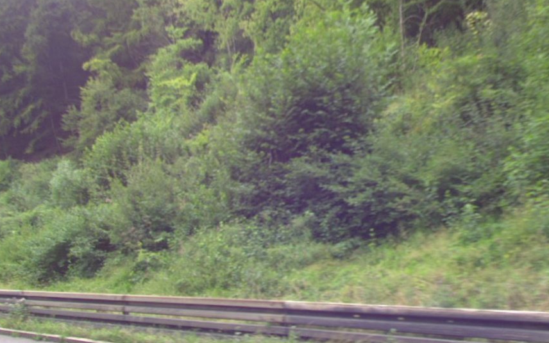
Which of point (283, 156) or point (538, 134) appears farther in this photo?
point (283, 156)

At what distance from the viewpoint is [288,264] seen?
12.8 metres

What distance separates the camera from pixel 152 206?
18.2 metres

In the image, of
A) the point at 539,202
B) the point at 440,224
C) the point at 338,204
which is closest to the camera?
the point at 539,202

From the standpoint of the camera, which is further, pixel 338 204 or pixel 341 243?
pixel 338 204

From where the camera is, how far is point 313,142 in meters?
14.8

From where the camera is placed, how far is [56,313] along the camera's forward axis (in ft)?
42.6

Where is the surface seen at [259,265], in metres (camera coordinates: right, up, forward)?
(-0.28, -1.76, 12.27)

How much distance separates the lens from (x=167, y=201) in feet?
61.8

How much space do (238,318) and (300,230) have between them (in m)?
4.96

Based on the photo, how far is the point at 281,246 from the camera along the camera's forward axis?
43.8 feet

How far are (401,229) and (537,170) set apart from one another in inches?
112

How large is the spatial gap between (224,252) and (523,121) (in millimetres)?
6842

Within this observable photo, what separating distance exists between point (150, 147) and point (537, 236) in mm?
25711

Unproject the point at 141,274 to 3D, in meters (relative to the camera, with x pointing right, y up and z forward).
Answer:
(-3.51, -2.65, 16.84)

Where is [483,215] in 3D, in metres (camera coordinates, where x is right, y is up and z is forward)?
(3.63, -0.73, 10.94)

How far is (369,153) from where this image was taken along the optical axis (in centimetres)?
1380

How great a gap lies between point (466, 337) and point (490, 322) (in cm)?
40

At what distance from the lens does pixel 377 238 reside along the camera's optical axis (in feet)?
42.7

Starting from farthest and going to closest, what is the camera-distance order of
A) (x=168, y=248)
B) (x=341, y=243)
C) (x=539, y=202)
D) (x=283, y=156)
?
(x=168, y=248)
(x=283, y=156)
(x=341, y=243)
(x=539, y=202)

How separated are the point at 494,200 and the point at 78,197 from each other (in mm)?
26824

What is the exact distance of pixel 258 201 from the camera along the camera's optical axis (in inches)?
618
